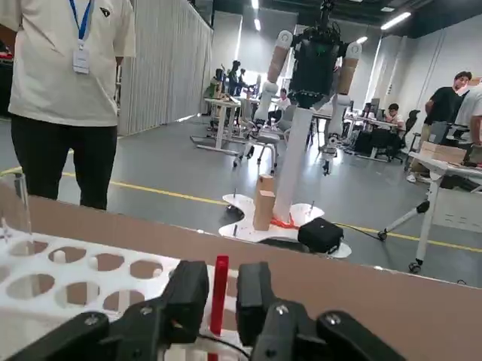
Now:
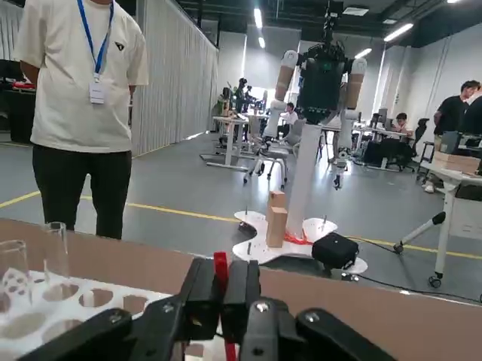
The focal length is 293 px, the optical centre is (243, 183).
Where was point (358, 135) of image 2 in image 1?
[349, 124]
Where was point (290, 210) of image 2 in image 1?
[278, 195]
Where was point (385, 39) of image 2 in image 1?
[381, 27]
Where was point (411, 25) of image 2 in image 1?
[408, 14]
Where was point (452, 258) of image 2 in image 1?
[432, 246]
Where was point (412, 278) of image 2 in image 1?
[393, 264]
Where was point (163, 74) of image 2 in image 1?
[155, 52]
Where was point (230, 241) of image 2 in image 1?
[217, 223]
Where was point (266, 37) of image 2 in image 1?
[262, 19]
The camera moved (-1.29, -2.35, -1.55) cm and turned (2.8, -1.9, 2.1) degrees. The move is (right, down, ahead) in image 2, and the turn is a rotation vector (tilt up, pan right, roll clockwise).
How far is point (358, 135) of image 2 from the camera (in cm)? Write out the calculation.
Match in image 1: (349, 124)
Lens distortion: small
Without the rotation = (349, 124) rotated by (-2.8, 1.9, -2.1) degrees = (357, 134)
Shift in x = 357 - 358 = -1 px, too small to triangulate
Depth by eye ~ 654.2 cm
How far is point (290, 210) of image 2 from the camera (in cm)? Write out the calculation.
Match in image 1: (278, 195)
Lens distortion: small
Without the rotation = (278, 195) rotated by (-2.8, 1.9, -2.1) degrees = (289, 208)
Shift in y = 208 - 210 = -2 px, too small to triangulate
Depth by eye ~ 207.5 cm
